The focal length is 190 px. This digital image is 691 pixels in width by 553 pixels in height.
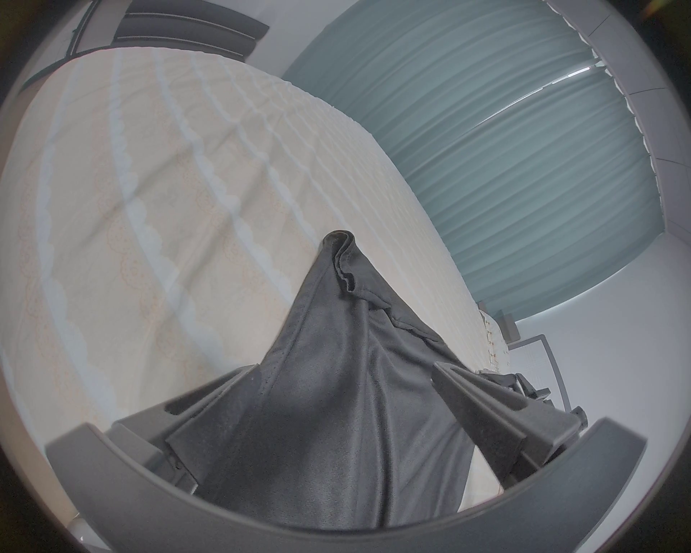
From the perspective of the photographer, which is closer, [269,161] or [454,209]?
[269,161]

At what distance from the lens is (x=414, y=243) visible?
1.701 ft

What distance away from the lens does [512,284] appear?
128.5cm

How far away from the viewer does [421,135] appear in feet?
3.73

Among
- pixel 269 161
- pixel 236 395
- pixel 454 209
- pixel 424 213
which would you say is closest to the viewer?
pixel 236 395

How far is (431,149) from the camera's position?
3.787ft

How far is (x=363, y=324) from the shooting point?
18.5 cm

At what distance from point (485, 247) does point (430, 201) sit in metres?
0.59

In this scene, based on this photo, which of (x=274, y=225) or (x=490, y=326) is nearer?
(x=274, y=225)

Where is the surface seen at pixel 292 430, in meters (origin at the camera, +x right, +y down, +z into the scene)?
(-0.036, 0.107, 0.104)

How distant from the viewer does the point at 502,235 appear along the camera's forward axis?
1176 mm

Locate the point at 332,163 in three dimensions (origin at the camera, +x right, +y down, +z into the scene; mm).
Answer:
(-25, -224, 340)

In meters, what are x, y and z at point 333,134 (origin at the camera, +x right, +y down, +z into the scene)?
(-0.032, -0.400, 0.449)

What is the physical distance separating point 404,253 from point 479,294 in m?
1.53

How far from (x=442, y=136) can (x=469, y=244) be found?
860mm

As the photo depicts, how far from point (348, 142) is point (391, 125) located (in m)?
1.07

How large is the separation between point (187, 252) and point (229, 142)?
151 mm

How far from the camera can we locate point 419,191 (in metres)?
1.33

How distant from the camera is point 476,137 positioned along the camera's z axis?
0.97 metres

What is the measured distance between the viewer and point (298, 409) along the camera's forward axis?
115 mm

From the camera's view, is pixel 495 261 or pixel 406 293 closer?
pixel 406 293

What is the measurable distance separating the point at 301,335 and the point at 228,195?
14.1 cm

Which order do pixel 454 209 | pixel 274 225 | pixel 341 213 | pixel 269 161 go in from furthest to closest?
pixel 454 209
pixel 341 213
pixel 269 161
pixel 274 225
